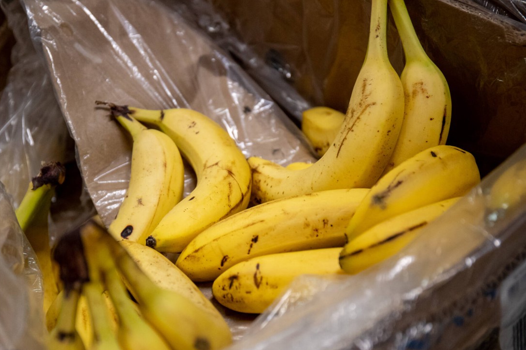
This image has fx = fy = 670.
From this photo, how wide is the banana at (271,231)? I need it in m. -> 0.039
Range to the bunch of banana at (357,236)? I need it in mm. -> 461
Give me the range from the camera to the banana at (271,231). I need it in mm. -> 519
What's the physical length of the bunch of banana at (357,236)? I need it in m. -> 0.221
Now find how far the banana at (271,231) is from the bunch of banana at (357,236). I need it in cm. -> 8.0
